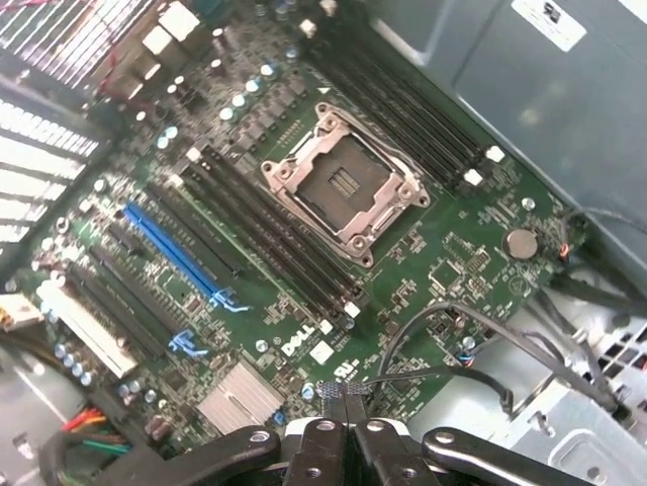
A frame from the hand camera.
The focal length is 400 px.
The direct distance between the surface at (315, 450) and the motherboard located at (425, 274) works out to 0.193 metres.
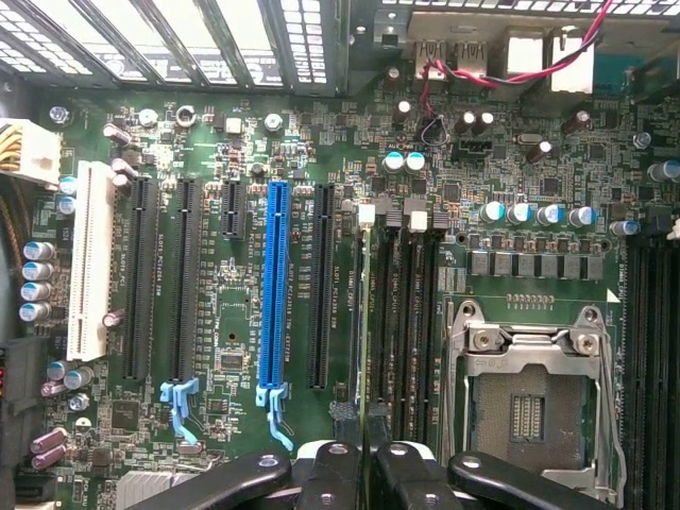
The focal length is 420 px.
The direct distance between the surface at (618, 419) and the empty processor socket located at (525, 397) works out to 0.045 metres.
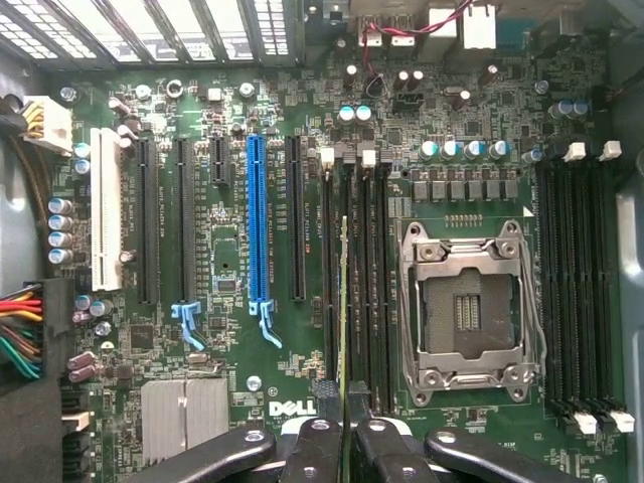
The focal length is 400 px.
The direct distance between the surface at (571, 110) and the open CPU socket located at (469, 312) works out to 0.128 metres.
